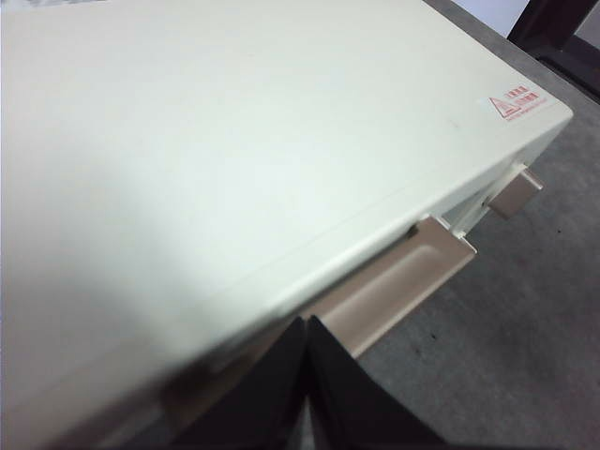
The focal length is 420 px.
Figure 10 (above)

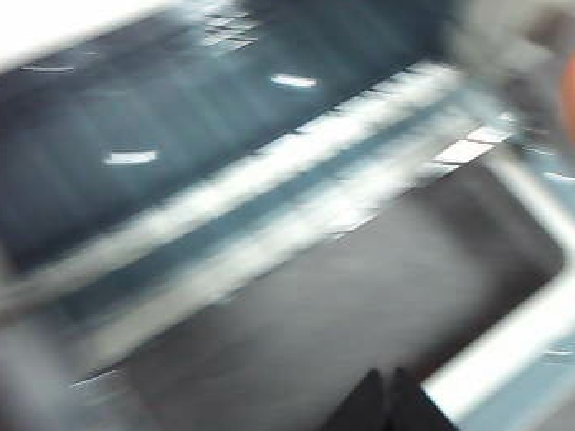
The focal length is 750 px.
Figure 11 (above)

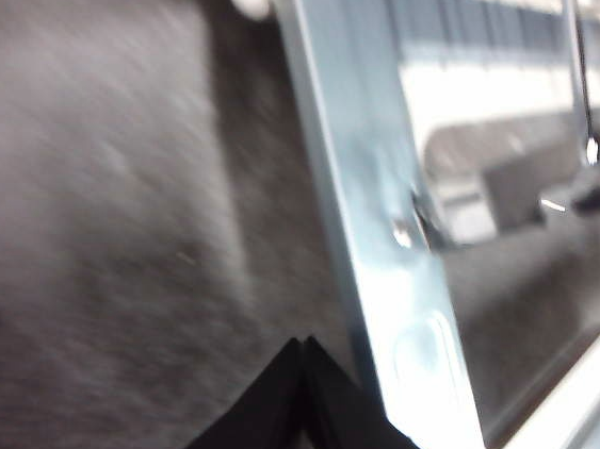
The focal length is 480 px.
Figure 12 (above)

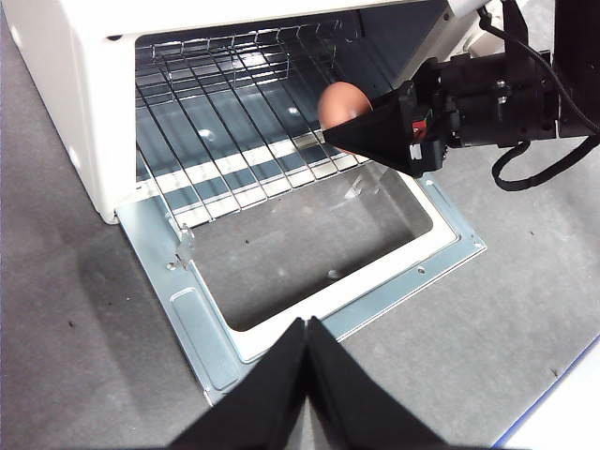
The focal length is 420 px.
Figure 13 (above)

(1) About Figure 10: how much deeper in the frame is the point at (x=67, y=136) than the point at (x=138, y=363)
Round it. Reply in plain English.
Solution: Around 0.04 m, I think.
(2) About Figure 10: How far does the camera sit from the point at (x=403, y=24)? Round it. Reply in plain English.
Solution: 0.28 m.
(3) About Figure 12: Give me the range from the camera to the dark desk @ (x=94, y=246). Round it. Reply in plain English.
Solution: Roughly 0.10 m.
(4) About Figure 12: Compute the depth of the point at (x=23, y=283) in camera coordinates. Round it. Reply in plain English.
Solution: The depth is 0.09 m.
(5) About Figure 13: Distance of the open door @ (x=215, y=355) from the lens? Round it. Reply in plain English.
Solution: I'd say 0.31 m.
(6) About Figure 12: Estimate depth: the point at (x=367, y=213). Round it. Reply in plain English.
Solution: 0.12 m from the camera.
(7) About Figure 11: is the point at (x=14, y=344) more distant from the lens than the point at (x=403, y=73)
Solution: nope
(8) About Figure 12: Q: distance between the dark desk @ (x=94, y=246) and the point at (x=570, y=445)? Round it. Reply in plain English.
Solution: Approximately 0.18 m.
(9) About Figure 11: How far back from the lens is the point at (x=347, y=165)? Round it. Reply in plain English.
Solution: It's about 0.43 m away.
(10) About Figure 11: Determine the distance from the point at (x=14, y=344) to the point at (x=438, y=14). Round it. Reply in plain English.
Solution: ~0.28 m
